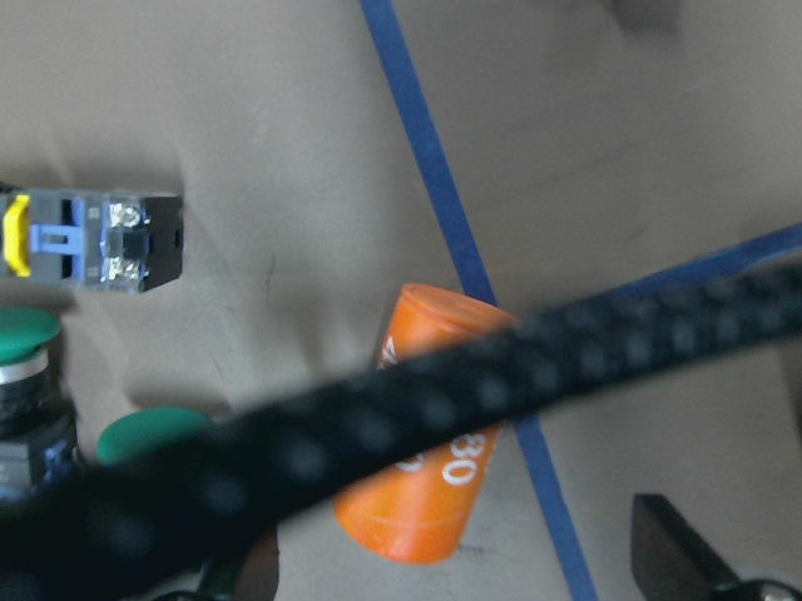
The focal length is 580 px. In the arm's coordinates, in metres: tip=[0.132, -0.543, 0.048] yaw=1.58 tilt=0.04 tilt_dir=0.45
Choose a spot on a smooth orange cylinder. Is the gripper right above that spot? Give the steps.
Smooth orange cylinder: at (407, 512)
Where the gripper would land: (442, 470)
Offset right in the picture ≈ -0.011 m
Offset up in the picture ≈ -0.015 m
Picture right, in the arm's axes = (cos(yaw), sin(yaw)) = (cos(1.58), sin(1.58)) = (-0.009, 1.000)
Picture up, in the arm's axes = (-sin(yaw), cos(yaw)) = (-1.000, -0.009)
Move = offset right × picture right + offset up × picture up = -0.011 × (-0.009, 1.000) + (-0.015) × (-1.000, -0.009) = (0.015, -0.011) m
Target = tip + move = (0.132, -0.543) + (0.015, -0.011) = (0.147, -0.554) m
Length of the move = √(0.015² + (-0.011)²) = 0.019 m
Lined up (within 0.02 m)? 0.019 < 0.02, so yes
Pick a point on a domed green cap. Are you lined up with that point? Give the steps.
Domed green cap: at (26, 328)
Where the gripper would land: (442, 470)
Offset right in the picture ≈ -0.138 m
Offset up in the picture ≈ 0.046 m
Picture right, in the arm's axes = (cos(yaw), sin(yaw)) = (cos(1.58), sin(1.58)) = (-0.009, 1.000)
Picture up, in the arm's axes = (-sin(yaw), cos(yaw)) = (-1.000, -0.009)
Move = offset right × picture right + offset up × picture up = -0.138 × (-0.009, 1.000) + 0.046 × (-1.000, -0.009) = (-0.045, -0.138) m
Target = tip + move = (0.132, -0.543) + (-0.045, -0.138) = (0.087, -0.681) m
Length of the move = √((-0.045)² + (-0.138)²) = 0.145 m
Lined up (within 0.02 m)? 0.145 ≥ 0.02, so no
